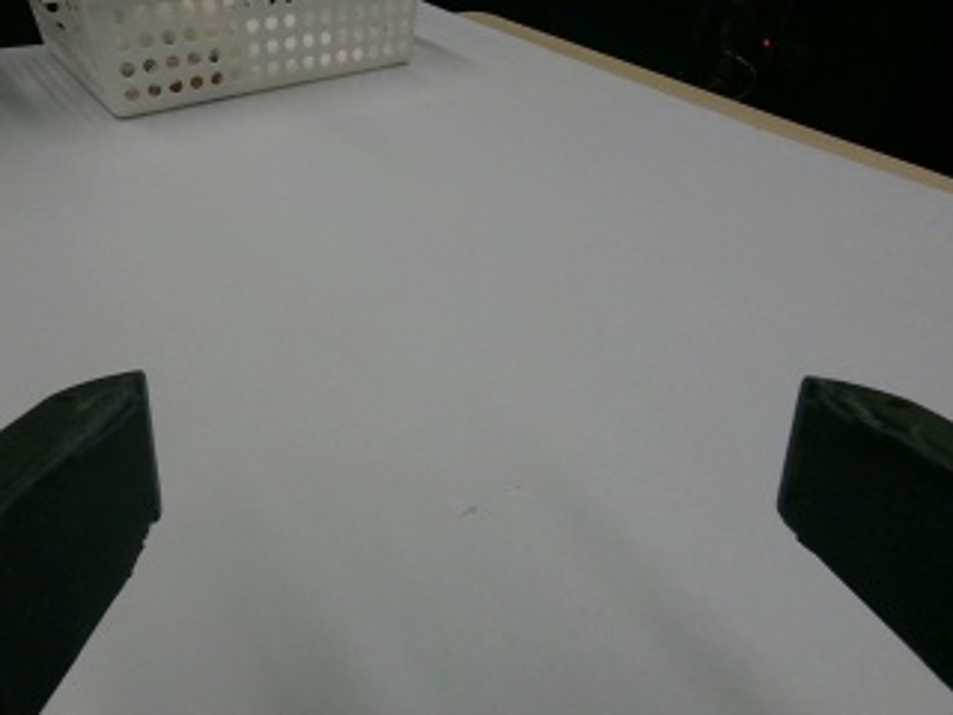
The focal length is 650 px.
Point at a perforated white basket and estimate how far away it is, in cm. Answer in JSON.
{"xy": [230, 46], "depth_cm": 41.5}
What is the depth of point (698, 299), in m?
0.291
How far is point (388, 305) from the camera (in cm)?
27.6
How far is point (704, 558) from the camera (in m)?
0.191
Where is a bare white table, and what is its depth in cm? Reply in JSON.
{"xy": [498, 299], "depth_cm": 28.4}
